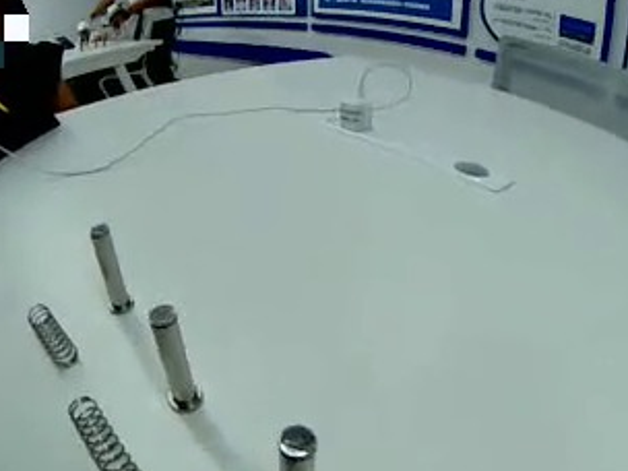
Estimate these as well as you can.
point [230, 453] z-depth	16.9 centimetres
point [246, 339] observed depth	23.2 centimetres
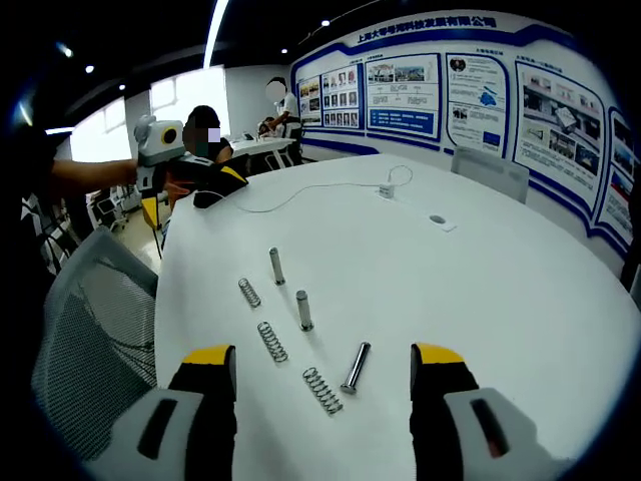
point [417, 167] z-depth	89.0 centimetres
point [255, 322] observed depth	24.5 centimetres
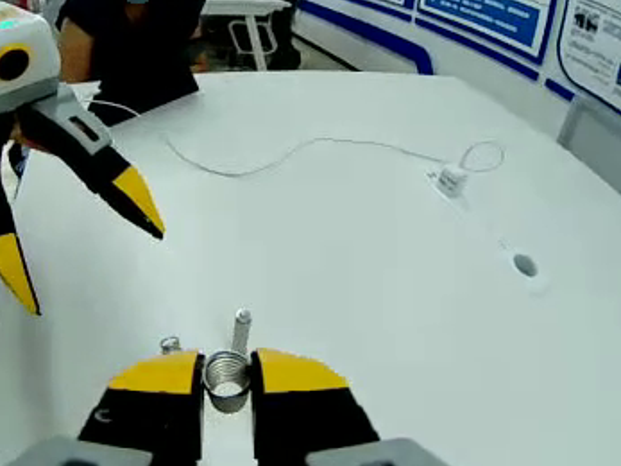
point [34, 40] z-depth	14.9 centimetres
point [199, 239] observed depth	38.6 centimetres
